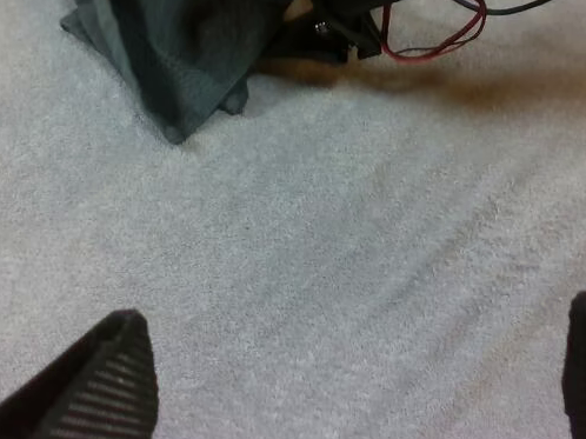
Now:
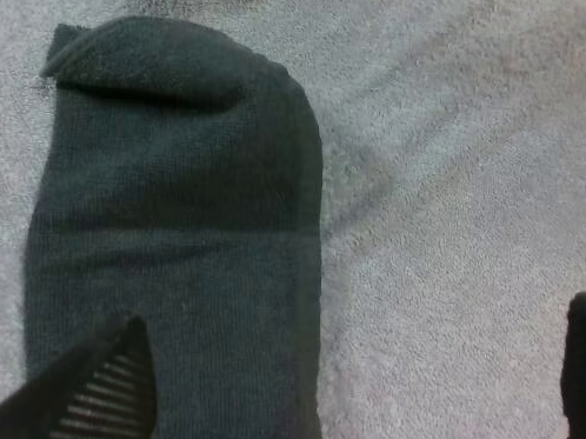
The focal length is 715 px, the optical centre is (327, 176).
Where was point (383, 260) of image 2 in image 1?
out of view
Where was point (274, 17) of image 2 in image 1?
[297, 245]
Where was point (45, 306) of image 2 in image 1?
out of view
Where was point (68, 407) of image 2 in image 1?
on the gripper
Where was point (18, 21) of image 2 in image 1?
[67, 282]
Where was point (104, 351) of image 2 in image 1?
on the gripper
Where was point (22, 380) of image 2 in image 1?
out of view
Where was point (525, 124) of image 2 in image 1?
[546, 318]
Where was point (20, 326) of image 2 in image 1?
out of view
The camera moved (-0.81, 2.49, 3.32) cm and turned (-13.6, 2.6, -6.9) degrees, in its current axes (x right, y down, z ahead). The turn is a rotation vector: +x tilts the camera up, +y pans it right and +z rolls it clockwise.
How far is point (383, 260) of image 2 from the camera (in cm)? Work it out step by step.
In image 1: out of view, so can't triangulate
Depth ≈ 37.5 cm
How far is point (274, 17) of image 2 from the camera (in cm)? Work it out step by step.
In image 1: (297, 245)
Lens distortion: small
With the camera's turn undone = (297, 245) rotated by (13.6, -2.6, 6.9) degrees = (266, 69)
Parallax in y = 69 - 17 = 52 px
Pixels from centre = 69 - 176 = -107 px
Depth = (focal length · move down - pixels from centre · move ahead) / parallax = (715 · 2.49 - (-107) · 3.32) / 52 = (1780.35 - (-355.24)) / 52 = 2135.59 / 52 = 41.1 cm
